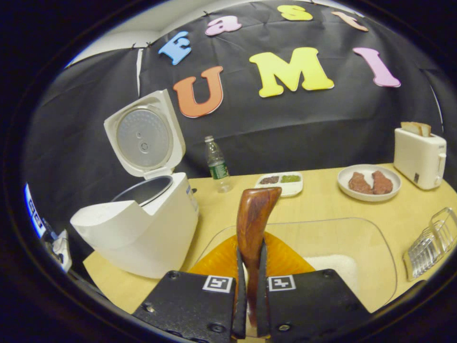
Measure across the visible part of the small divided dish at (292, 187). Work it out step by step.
Physical span ≈ 16.2 cm
Edges: (254, 186), (302, 183)
Apparent span = √((302 - 254)² + (186 - 183)²) = 48 px
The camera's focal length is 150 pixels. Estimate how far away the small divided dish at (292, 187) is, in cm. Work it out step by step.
Depth = focal length × physical span / apparent span = 150 × 16.2 / 48 = 50.6 cm
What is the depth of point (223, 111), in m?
0.71
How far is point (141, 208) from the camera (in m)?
0.16
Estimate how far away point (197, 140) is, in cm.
78.3
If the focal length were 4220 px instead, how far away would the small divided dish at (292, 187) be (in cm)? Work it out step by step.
Depth = focal length × physical span / apparent span = 4220 × 16.2 / 48 = 1424.2 cm
